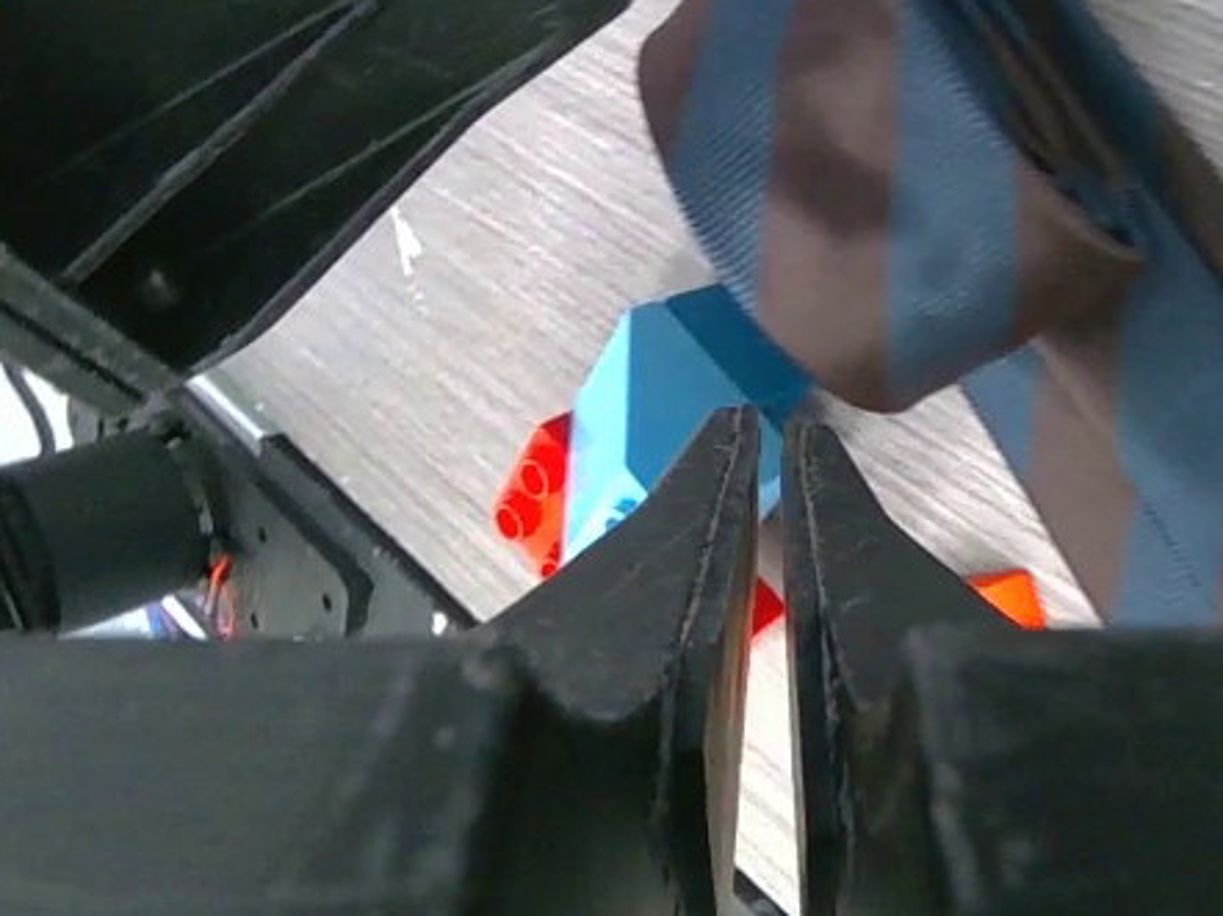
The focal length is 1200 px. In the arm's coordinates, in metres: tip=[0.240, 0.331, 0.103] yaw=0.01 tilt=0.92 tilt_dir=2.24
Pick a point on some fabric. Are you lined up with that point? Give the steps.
Fabric: pixel (972, 228)
Going straight down, the gripper lands at: (956, 366)
Error right in the picture: about 0.005 m
Error up in the picture: about 0.023 m
Picture right, in the arm's axes = (cos(yaw), sin(yaw)) = (cos(0.01), sin(0.01)) = (1.000, 0.010)
Picture up, in the arm's axes = (-sin(yaw), cos(yaw)) = (-0.010, 1.000)
Move = error right * picture right + error up * picture up = 0.005 * (1.000, 0.010) + 0.023 * (-0.010, 1.000) = (0.005, 0.023) m
Goal = tip + move = (0.240, 0.331) + (0.005, 0.023) = (0.245, 0.354) m
Length of the move = sqrt(0.005^2 + 0.023^2) = 0.024 m
Lined up (within 0.02 m)? 0.024 >= 0.02, so no
